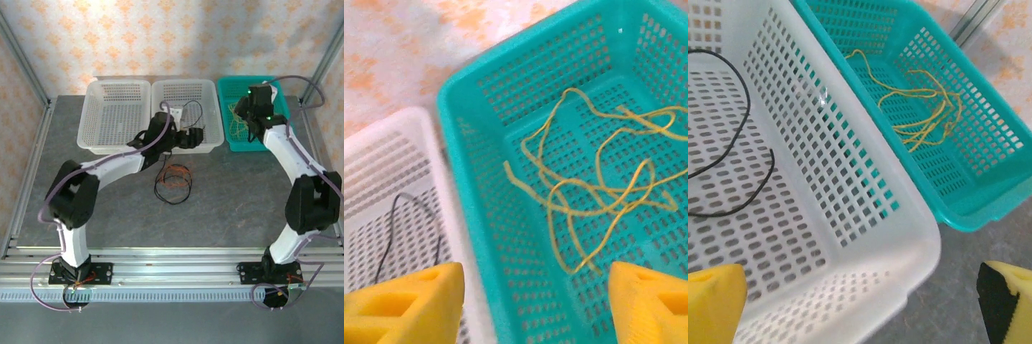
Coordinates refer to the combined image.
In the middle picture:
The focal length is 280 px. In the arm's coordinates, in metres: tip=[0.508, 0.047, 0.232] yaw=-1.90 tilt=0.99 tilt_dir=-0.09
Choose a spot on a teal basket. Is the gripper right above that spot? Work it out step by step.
Teal basket: pixel (468, 215)
Going straight down, the gripper lands at: (609, 303)
Gap right in the picture ≈ -0.099 m
Gap up in the picture ≈ 0.066 m
Picture right, in the arm's axes = (cos(yaw), sin(yaw)) = (cos(-1.90), sin(-1.90)) = (-0.323, -0.946)
Picture up, in the arm's axes = (-sin(yaw), cos(yaw)) = (0.946, -0.323)
Move = gap right · picture right + gap up · picture up = -0.099 · (-0.323, -0.946) + 0.066 · (0.946, -0.323) = (0.094, 0.072) m
Target = tip + move = (0.508, 0.047) + (0.094, 0.072) = (0.602, 0.119) m
Distance to move = √(0.094² + 0.072²) = 0.118 m
Lined up (within 0.02 m)? 0.118 ≥ 0.02, so no
